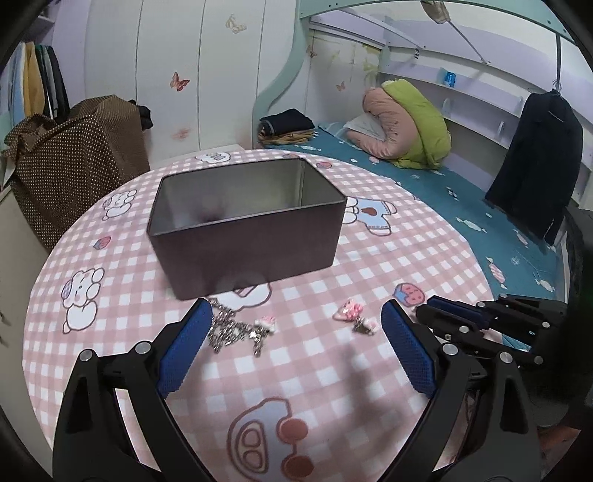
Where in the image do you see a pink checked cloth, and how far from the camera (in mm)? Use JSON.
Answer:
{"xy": [315, 371], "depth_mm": 129}

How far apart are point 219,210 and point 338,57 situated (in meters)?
1.80

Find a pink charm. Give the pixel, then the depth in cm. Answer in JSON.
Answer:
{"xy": [354, 315], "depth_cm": 15.7}

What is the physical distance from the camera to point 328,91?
58.71 inches

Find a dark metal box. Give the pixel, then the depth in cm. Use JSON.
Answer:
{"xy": [245, 230], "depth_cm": 14.3}

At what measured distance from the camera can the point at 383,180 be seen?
0.36m

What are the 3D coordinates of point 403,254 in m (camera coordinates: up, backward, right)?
(-0.017, -0.222, 0.113)

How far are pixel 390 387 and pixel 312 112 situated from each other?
179.4 cm

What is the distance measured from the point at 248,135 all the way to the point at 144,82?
0.83 m

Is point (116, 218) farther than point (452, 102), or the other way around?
point (452, 102)

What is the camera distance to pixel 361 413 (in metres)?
0.10

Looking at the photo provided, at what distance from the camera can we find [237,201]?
0.752 ft

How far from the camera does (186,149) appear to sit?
1280 millimetres

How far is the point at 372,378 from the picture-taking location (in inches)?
4.89

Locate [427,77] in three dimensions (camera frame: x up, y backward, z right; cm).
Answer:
(122.4, -119.0, 99.0)

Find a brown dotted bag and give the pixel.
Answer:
[74,156]

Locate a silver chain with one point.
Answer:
(234, 332)

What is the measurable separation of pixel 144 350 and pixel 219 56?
60.58 inches

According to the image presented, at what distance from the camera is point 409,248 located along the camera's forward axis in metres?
0.23

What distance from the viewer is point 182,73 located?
95.6 centimetres

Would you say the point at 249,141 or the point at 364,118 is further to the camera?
the point at 249,141
